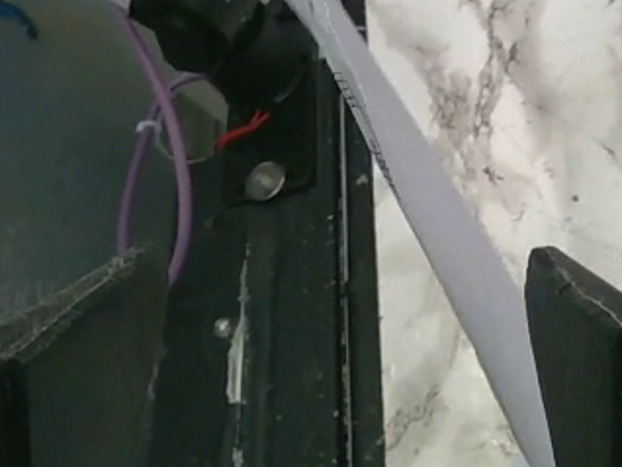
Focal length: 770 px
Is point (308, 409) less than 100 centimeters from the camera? Yes
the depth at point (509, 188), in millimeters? Approximately 437 millimeters
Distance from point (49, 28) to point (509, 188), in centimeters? Approximately 51.7 centimeters
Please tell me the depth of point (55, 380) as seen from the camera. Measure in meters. Approximately 0.104 meters
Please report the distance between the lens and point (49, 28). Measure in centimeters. Approximately 75.3 centimeters
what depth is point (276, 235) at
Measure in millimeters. Approximately 504 millimeters
